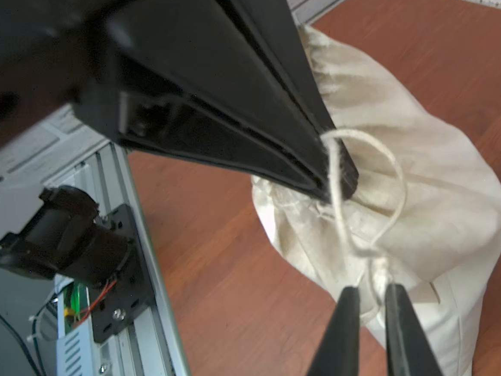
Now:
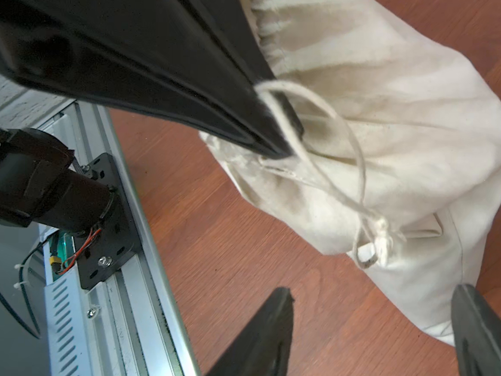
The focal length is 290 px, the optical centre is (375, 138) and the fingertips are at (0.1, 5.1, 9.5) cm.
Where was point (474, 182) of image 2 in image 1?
[482, 244]
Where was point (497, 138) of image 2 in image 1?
[497, 205]
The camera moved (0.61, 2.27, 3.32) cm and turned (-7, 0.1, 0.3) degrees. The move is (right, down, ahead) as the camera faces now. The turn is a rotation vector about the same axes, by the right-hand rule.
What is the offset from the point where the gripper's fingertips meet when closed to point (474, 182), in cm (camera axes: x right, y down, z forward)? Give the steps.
Match in image 1: (482, 244)
Lens distortion: small, but non-square pixels can throw off triangulation
Depth by eye ≈ 13.9 cm
Right of the camera = (x - centre x) * depth / focal length = (474 - 375) * 13.9 / 290 = 4.7 cm
Down from the camera = (y - centre y) * depth / focal length = (182 - 138) * 13.9 / 290 = 2.1 cm
From the fingertips = (right, down, depth) - fingertips = (4.7, 2.1, 13.9) - (0.1, 5.1, 9.5) = (4.6, -3.0, 4.4) cm
Would the fingertips close on that exact spot? no
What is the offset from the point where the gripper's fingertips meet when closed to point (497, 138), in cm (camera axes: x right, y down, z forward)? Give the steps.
Match in image 1: (497, 205)
Lens distortion: small, but non-square pixels can throw off triangulation
Depth by eye ≈ 14.8 cm
Right of the camera = (x - centre x) * depth / focal length = (497 - 375) * 14.8 / 290 = 6.2 cm
Down from the camera = (y - centre y) * depth / focal length = (138 - 138) * 14.8 / 290 = 0.0 cm
From the fingertips = (right, down, depth) - fingertips = (6.2, 0.0, 14.8) - (0.1, 5.1, 9.5) = (6.1, -5.1, 5.3) cm
Would the fingertips close on that exact spot? no
